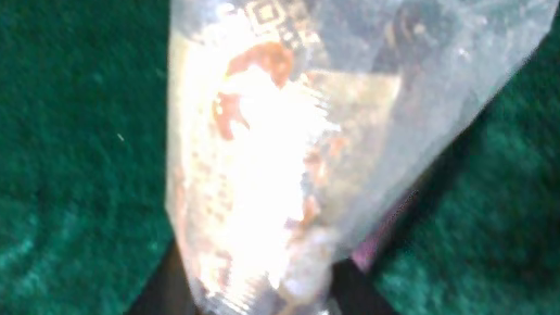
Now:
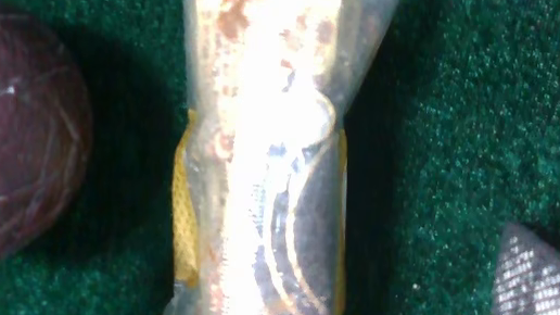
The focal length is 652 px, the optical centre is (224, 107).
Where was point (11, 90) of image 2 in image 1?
out of view
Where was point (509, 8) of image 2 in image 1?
out of view
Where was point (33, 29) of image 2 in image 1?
out of view
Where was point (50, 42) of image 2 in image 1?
out of view
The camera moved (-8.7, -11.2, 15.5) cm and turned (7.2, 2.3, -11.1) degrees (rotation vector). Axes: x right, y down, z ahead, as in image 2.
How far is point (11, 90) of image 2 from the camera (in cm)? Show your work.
Same point in image 1: out of view, so can't triangulate
Depth ≈ 11.8 cm
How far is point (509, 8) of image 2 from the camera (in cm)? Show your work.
Same point in image 1: out of view, so can't triangulate
Depth ≈ 14.7 cm
